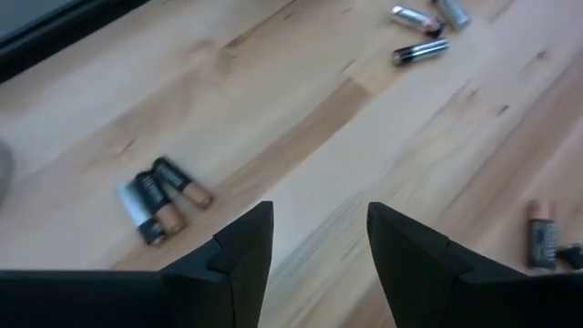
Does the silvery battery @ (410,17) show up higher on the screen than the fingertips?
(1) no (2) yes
2
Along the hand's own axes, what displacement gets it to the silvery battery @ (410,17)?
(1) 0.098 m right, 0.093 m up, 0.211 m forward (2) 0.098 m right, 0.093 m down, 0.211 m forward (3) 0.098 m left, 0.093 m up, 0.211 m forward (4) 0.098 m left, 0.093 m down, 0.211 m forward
1
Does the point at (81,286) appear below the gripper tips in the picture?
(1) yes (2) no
1
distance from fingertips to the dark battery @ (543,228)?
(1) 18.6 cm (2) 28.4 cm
1
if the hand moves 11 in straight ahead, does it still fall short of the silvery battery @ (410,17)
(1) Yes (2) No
2
